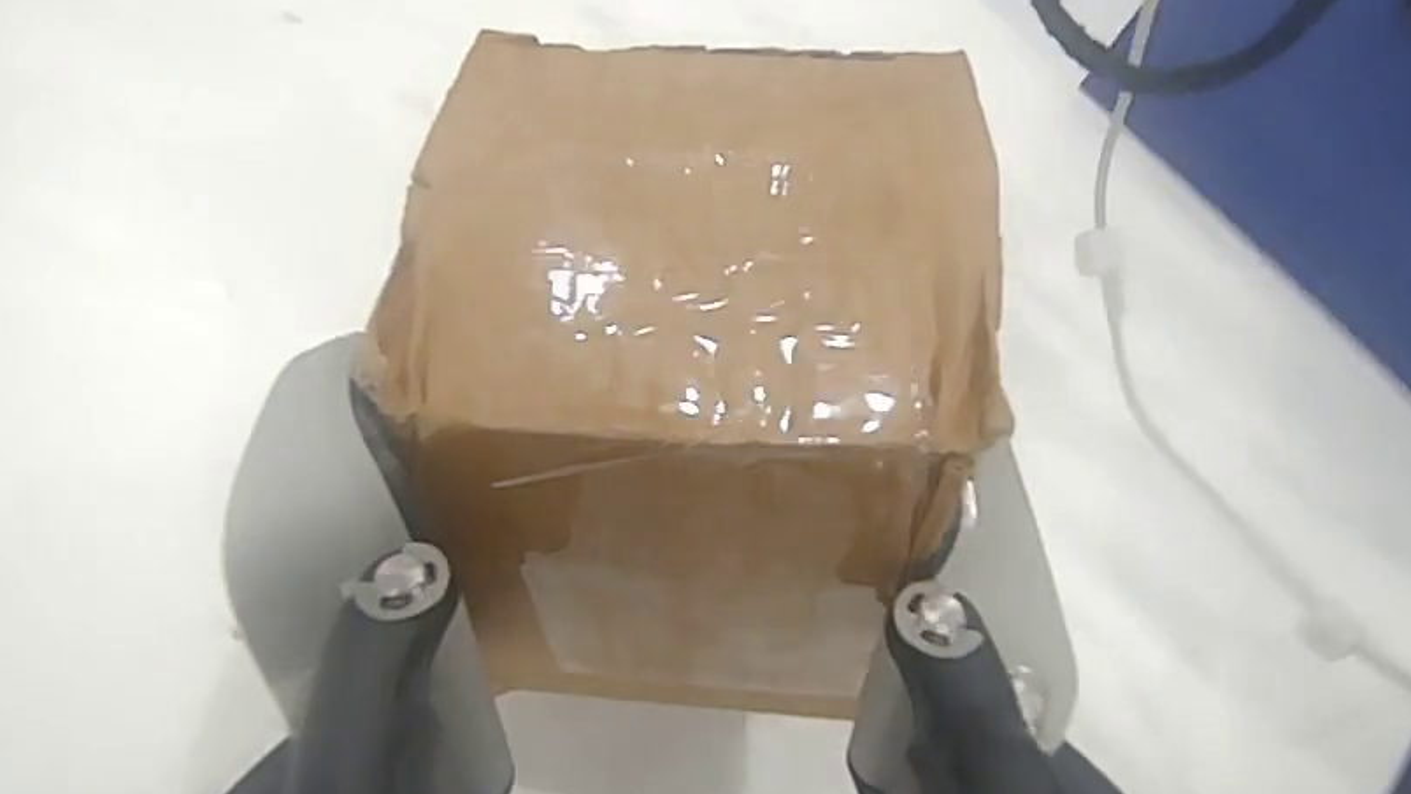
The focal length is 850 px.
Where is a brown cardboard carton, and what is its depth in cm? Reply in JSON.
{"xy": [680, 352], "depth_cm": 9.6}
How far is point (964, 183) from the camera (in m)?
0.107
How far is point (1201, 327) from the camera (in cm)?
40.5
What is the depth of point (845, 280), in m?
0.100
